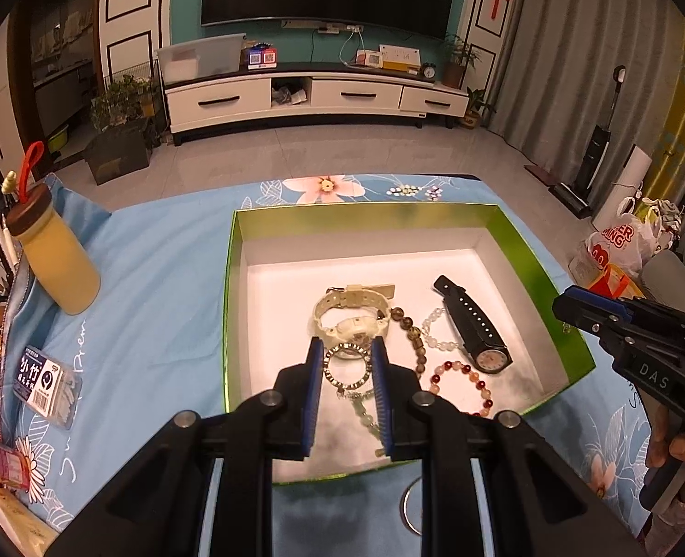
Prompt: camera distance: point (575, 301) less than point (427, 124)?
Response: yes

Prompt: Which is nearer in depth, point (457, 291) or point (138, 413)? Answer in a sentence.
Response: Pretty sure it's point (138, 413).

Prompt: How far is point (138, 413) from point (512, 345)? (in cm) Answer in a sentence.
Response: The distance is about 35.7cm.

